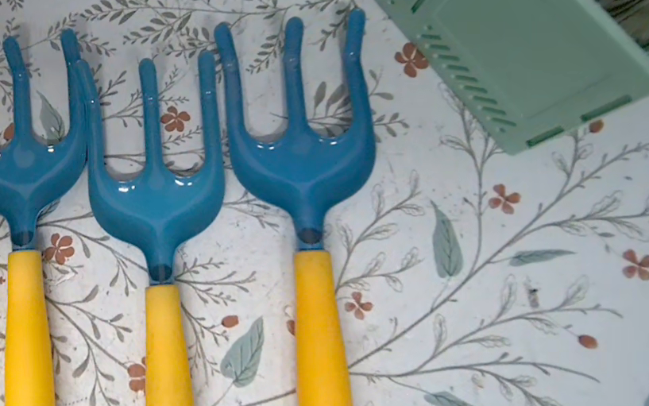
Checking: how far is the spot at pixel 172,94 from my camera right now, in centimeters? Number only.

29.2

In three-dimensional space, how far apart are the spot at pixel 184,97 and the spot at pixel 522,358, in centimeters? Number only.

20.6

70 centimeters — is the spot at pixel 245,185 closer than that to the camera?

Yes.

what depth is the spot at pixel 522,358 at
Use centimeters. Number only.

30.9

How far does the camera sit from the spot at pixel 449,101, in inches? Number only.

12.8

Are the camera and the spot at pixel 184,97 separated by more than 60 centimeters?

No.

